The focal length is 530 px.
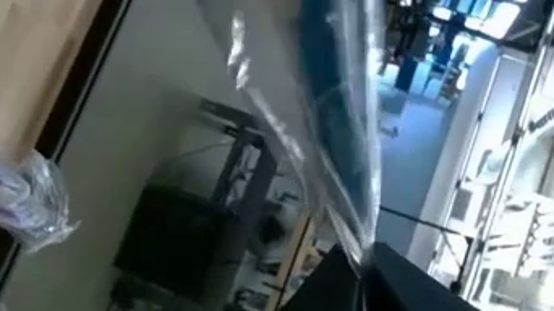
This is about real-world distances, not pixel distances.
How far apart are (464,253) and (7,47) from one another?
4265 mm

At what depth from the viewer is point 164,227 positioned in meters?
2.83

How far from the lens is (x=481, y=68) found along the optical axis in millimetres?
4303

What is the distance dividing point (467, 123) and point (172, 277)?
2.77m

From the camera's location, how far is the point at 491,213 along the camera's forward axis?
418.9 centimetres

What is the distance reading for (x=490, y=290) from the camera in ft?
13.49

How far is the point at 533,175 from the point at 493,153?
39.4cm

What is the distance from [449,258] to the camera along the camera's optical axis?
4221 mm

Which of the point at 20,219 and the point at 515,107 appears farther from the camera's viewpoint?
the point at 515,107

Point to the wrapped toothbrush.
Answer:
(315, 136)

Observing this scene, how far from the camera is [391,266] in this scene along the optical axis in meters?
0.09

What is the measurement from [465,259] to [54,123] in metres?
4.19

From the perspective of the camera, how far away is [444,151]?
430.1 cm

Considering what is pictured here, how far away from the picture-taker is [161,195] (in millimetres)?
2868

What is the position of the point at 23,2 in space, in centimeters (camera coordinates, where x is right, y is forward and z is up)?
(-19.3, 42.3, 11.6)

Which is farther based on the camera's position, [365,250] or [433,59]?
[433,59]

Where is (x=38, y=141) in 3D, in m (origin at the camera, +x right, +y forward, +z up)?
(-0.216, 0.498, 0.012)
